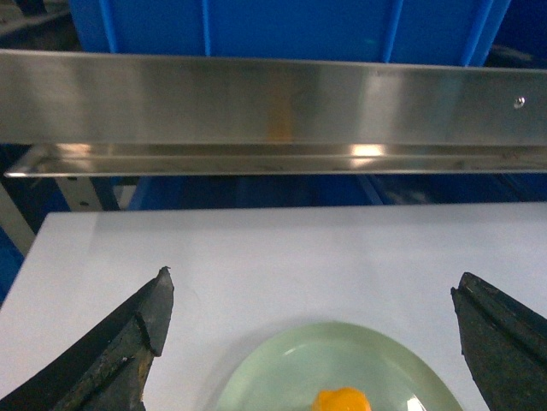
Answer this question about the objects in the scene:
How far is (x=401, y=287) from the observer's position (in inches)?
13.35

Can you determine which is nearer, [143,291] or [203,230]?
[143,291]

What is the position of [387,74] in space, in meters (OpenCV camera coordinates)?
(0.086, -0.111, 0.272)

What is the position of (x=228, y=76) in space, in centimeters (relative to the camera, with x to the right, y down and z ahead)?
(-3.9, -10.4, 26.1)

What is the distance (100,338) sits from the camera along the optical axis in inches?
2.91

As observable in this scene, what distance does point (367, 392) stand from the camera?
0.860 feet

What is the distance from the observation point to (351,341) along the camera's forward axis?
11.15 inches

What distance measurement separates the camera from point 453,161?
34.2 centimetres

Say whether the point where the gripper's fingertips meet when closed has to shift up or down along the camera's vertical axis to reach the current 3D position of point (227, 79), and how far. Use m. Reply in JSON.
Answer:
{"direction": "up", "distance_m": 0.125}

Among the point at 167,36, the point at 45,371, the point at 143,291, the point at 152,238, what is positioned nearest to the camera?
the point at 45,371

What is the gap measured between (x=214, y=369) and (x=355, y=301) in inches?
5.50

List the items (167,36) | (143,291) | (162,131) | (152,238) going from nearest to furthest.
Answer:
(143,291) < (167,36) < (162,131) < (152,238)

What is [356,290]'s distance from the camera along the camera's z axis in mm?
332

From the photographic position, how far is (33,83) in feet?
0.845

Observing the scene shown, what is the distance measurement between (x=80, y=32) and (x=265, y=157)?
0.552 feet

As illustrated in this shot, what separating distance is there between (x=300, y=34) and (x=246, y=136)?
90mm

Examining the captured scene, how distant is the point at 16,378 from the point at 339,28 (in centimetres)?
35.3

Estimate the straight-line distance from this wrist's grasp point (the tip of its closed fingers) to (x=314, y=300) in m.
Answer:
0.229

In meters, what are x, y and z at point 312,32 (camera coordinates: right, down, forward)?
(0.024, -0.134, 0.253)

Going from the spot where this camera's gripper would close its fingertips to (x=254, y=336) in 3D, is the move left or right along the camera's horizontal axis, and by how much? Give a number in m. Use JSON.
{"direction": "left", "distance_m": 0.030}

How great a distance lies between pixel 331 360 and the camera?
0.274 meters

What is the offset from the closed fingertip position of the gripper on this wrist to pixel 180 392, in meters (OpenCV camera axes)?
(-0.082, 0.110, 0.153)

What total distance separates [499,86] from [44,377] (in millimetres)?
350

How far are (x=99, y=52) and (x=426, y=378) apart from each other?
34.8cm

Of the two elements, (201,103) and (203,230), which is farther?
(203,230)

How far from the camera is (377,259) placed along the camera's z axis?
36.1 cm

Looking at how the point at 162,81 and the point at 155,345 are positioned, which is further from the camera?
the point at 162,81
